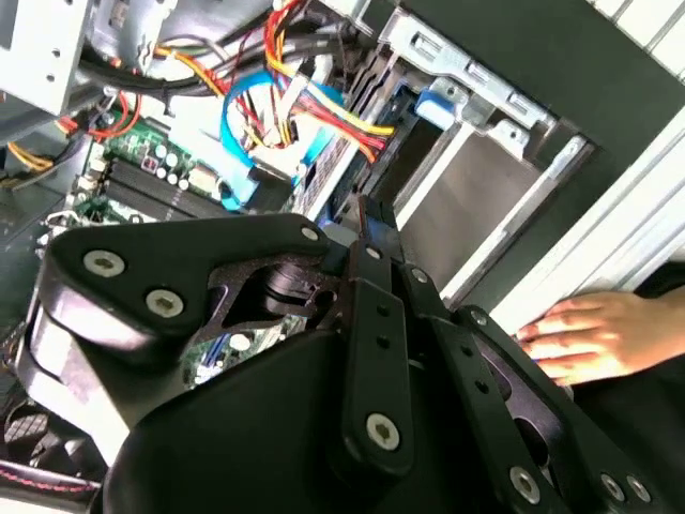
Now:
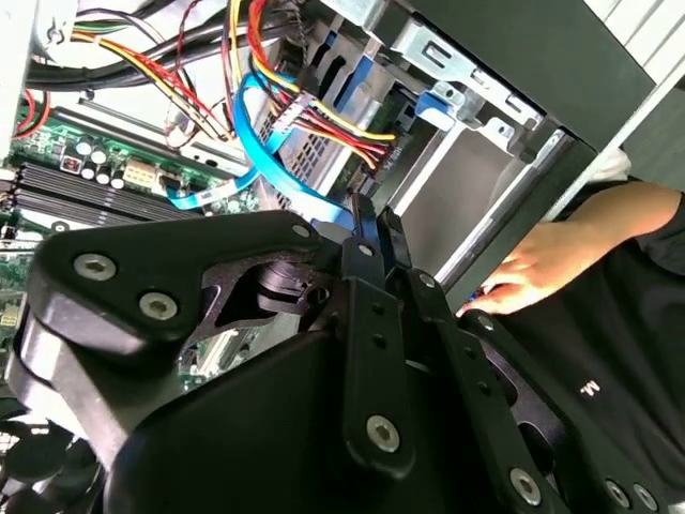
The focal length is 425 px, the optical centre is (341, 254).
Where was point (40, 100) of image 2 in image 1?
[132, 107]
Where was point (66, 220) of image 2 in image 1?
[141, 213]
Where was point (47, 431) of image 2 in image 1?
hidden
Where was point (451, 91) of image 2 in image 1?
[451, 89]
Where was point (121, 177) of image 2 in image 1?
[187, 179]
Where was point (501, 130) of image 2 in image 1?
[513, 135]
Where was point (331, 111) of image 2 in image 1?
[326, 98]
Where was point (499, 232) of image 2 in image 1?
[511, 247]
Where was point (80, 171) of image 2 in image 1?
[156, 171]
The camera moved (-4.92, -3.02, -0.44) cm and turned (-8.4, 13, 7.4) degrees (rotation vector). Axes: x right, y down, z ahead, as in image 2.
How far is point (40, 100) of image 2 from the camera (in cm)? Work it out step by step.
In image 1: (132, 107)
Lens distortion: small
Without the rotation = (132, 107) rotated by (8.4, -13, -7.4) degrees = (-54, 43)
Shift in x = -54 − 40 = -94 px
Pixels from centre = -54 − 341 = -395 px
Depth = (focal length × move right − pixels from centre × move ahead) / shift = (425 × (-4.92) − (-395) × (-0.44)) / (-94) = (-2091 − 173.8) / (-94) = -2264.8 / (-94) = 24.1 cm
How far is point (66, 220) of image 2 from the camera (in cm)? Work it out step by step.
In image 1: (141, 213)
Lens distortion: small
Without the rotation = (141, 213) rotated by (8.4, -13, -7.4) degrees = (-9, 175)
Shift in x = -9 − 66 = -75 px
Pixels from centre = -9 − 341 = -350 px
Depth = (focal length × move right − pixels from centre × move ahead) / shift = (425 × (-4.92) − (-350) × (-0.44)) / (-75) = (-2091 − 154) / (-75) = -2245 / (-75) = 29.9 cm
